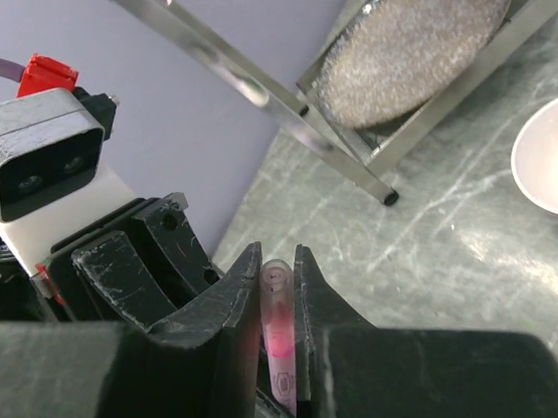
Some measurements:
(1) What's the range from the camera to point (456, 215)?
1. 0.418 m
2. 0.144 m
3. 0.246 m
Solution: 1
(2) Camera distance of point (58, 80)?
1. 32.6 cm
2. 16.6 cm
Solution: 2
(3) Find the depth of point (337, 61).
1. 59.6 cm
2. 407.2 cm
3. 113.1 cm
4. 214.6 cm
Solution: 1
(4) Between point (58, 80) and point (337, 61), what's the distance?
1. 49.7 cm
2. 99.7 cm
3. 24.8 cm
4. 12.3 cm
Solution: 1
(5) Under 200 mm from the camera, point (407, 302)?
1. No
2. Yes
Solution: 1
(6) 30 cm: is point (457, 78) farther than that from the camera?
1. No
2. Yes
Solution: 2
